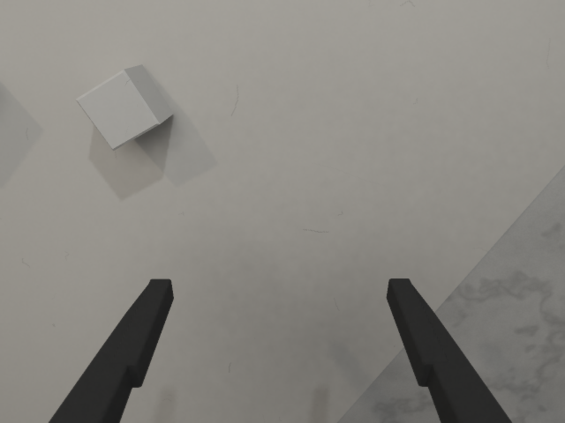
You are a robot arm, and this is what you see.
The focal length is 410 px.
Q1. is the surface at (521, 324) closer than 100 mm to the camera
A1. no

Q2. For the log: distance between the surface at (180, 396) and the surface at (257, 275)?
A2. 112 mm

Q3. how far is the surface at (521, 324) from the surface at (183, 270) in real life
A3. 210 mm

